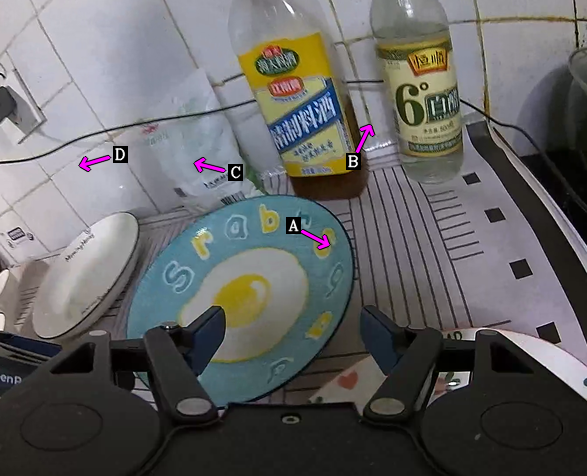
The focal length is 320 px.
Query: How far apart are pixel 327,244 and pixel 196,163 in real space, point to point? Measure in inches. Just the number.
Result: 6.5
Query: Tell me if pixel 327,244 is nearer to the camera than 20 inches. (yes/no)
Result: yes
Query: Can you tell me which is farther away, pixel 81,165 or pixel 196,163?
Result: pixel 81,165
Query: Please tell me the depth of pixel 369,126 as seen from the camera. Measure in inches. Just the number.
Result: 13.5
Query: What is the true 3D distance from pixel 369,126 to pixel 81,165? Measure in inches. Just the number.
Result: 15.3
